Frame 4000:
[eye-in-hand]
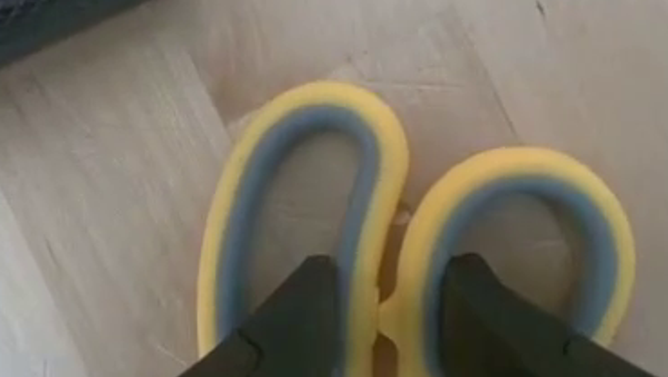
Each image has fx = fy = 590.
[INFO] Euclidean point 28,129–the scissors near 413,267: 3 in.
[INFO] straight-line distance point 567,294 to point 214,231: 2 in.
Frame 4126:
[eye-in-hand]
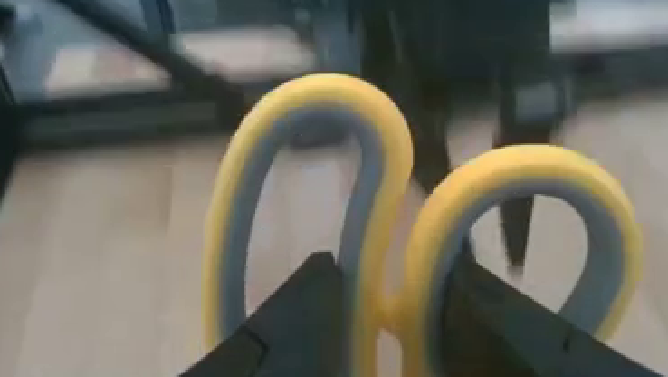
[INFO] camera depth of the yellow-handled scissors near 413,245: 4 in.
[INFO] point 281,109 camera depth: 4 in.
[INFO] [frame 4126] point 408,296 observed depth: 4 in.
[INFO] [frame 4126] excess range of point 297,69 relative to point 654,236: 6 in.
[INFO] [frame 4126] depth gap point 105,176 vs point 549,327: 17 in.
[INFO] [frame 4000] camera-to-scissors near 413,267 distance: 4 in.
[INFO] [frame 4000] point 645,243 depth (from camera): 4 in.
